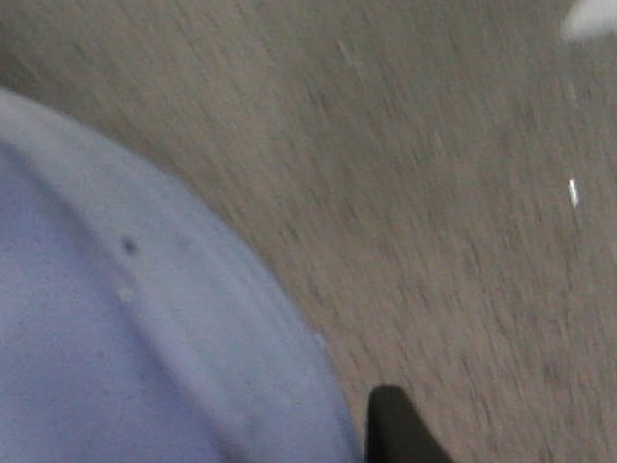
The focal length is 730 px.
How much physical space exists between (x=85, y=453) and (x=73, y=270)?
41 millimetres

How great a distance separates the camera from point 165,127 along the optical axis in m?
0.380

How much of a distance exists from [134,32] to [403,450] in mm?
349

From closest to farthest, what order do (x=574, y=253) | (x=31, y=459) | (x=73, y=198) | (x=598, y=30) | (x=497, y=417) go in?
(x=73, y=198) < (x=31, y=459) < (x=497, y=417) < (x=574, y=253) < (x=598, y=30)

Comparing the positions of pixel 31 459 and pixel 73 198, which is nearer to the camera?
pixel 73 198

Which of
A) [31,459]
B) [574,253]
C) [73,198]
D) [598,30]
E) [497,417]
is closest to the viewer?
[73,198]

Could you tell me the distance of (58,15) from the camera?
1.308 ft

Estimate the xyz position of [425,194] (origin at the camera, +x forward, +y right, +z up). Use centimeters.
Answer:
(37.2, 6.1, 1.9)

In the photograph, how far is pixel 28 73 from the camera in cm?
38.6

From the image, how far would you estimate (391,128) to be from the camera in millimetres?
384

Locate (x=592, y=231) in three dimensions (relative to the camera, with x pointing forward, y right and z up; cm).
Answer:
(36.7, 14.6, 0.0)

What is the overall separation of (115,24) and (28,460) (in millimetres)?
285

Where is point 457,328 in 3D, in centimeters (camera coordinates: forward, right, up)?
(35.0, 7.2, -4.7)

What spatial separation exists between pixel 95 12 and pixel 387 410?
1.148 ft

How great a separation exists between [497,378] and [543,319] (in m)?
0.038

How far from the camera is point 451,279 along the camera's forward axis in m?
0.358

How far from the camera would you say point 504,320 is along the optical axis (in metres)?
0.352

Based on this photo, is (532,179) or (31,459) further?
(532,179)

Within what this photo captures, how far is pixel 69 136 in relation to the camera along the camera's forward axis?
10.8 cm

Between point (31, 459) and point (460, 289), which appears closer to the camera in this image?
point (31, 459)

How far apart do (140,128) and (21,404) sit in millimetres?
231

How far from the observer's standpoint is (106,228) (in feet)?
0.281

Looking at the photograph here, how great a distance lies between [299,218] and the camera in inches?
14.44
